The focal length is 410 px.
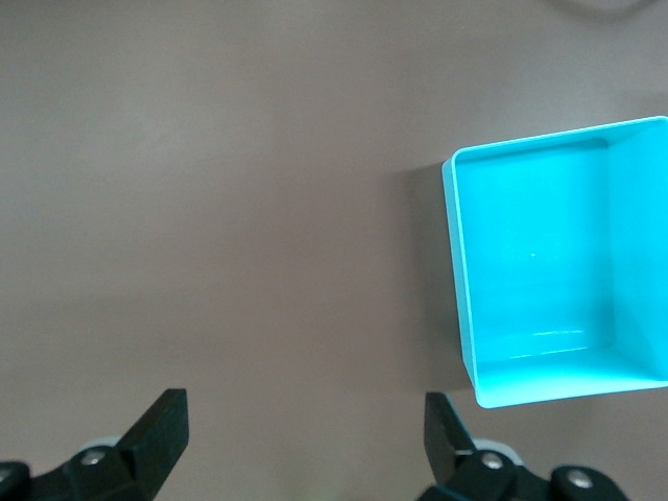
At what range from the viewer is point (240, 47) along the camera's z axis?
0.527 meters

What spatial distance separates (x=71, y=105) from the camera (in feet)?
1.799

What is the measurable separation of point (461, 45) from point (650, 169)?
0.275 m

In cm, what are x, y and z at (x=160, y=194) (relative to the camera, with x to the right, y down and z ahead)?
(-24.8, -8.1, 56.6)

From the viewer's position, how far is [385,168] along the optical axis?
0.550 metres

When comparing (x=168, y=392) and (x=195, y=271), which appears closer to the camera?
(x=168, y=392)

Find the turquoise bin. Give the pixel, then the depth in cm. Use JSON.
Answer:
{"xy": [544, 261], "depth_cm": 56.6}

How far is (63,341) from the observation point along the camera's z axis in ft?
2.004

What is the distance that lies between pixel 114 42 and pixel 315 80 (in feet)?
0.895

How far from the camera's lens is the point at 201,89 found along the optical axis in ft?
1.766

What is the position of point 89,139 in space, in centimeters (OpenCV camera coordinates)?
(-34.3, -15.7, 55.6)

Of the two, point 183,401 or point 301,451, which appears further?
point 301,451

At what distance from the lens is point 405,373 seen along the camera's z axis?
60.1 cm

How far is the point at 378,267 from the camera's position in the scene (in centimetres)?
57.4

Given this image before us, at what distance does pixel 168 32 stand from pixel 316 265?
36.7 centimetres

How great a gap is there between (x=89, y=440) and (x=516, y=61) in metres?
0.844

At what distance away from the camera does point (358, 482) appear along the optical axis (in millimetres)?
636

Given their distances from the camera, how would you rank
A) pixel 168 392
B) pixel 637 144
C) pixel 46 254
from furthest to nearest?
pixel 46 254
pixel 637 144
pixel 168 392
